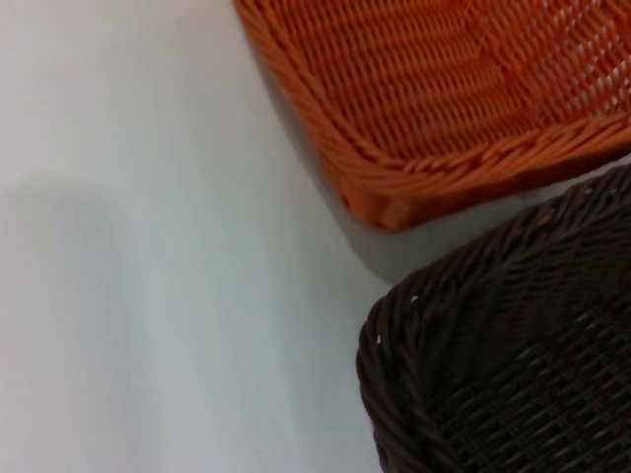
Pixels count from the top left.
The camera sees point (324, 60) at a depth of 34.8cm.
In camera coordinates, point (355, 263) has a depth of 30.1cm.
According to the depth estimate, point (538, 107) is 35.1cm from the camera.
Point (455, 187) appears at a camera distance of 21.8cm.
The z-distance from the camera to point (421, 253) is 30.9cm.
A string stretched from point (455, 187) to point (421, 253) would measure 9.5cm.
